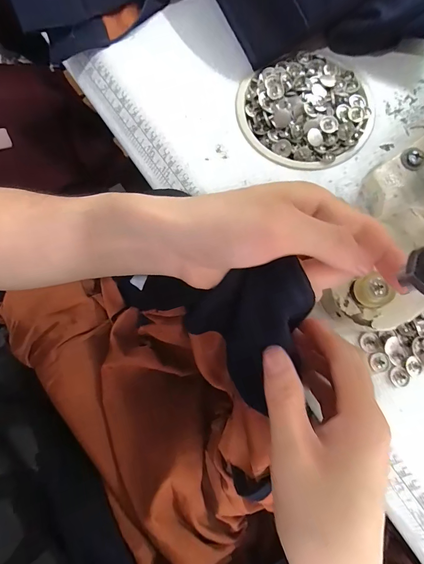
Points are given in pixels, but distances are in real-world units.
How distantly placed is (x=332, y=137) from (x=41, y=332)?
0.35m

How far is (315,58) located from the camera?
0.28m

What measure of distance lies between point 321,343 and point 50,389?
285 mm

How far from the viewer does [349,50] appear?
27.9 centimetres

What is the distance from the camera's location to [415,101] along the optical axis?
0.28 meters

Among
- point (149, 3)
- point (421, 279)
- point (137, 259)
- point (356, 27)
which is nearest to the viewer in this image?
point (421, 279)

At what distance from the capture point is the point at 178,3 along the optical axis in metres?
0.30

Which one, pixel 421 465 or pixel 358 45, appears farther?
pixel 358 45

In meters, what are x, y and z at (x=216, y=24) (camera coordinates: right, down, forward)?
(0.005, -0.264, 0.316)

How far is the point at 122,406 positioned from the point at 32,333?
125 mm

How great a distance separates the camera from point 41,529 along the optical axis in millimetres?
312

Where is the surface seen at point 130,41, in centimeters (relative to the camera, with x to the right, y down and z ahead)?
(-7.5, -22.5, 29.0)

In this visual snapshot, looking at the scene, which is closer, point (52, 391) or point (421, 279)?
point (421, 279)

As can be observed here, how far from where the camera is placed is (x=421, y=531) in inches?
9.18

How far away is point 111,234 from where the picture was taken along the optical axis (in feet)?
0.64

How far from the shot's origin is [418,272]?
5.66 inches

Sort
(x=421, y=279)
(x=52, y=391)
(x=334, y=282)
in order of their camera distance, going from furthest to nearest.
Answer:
1. (x=52, y=391)
2. (x=334, y=282)
3. (x=421, y=279)

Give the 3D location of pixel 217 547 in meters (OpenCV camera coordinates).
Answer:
(0.006, 0.275, 0.346)

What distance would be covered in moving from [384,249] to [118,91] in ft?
0.87

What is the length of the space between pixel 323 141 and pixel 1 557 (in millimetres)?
439

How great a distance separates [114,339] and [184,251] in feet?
0.69

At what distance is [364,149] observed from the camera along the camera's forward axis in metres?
0.27

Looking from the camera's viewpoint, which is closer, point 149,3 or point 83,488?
point 149,3
